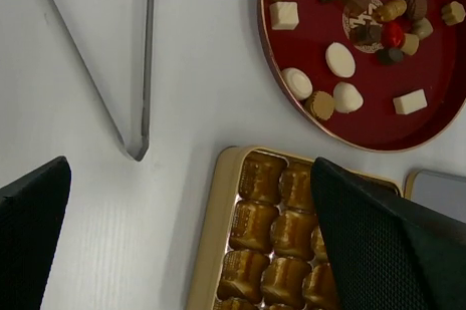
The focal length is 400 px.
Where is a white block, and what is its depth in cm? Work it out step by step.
Pixel: (283, 12)
Endpoints: (270, 16), (297, 16)
Apparent size = 297 - 270 = 27 px
Actual size ≈ 2.8 cm
Distance = focal length · actual size / apparent size = 400 · 2.8 / 27 = 41.5 cm
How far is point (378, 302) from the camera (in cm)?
9.7
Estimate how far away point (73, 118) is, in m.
0.348
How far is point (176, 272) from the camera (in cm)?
36.7
